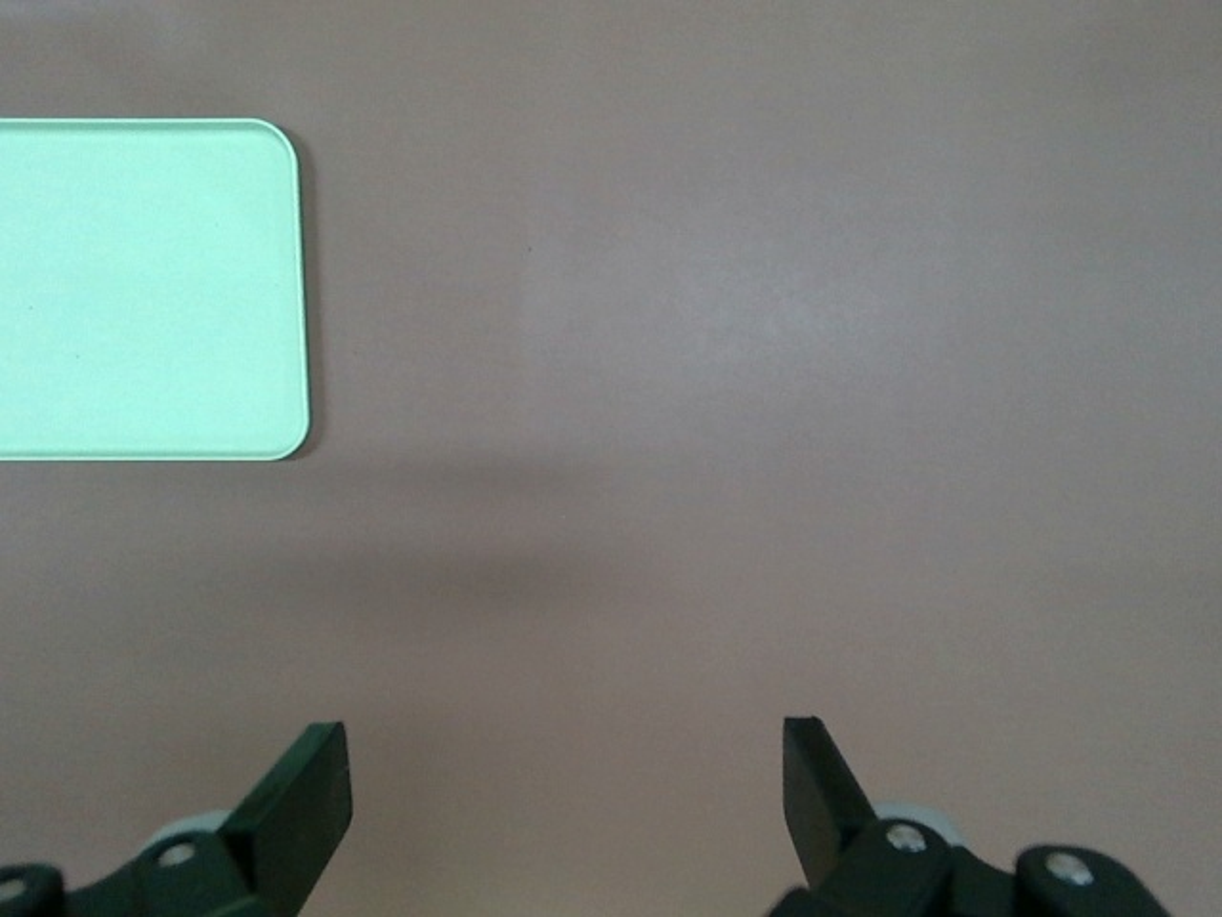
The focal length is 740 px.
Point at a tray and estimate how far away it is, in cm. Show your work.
Pixel: (155, 304)
Edge pixels: (154, 121), (154, 457)
Size in pixels = 457 - 121 = 336 px
Actual size ~ 26.5 cm
Distance = focal length * actual size / size in pixels = 740 * 26.5 / 336 = 58.4 cm
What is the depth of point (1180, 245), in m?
0.572
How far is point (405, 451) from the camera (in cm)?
60.2
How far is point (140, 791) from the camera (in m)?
0.640
